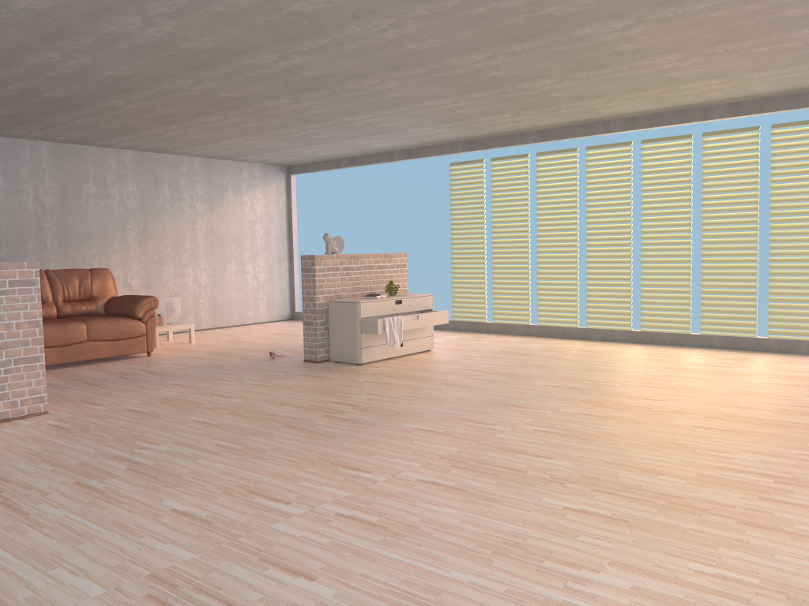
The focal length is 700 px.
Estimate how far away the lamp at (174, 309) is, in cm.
869.6
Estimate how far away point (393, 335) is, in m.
6.63
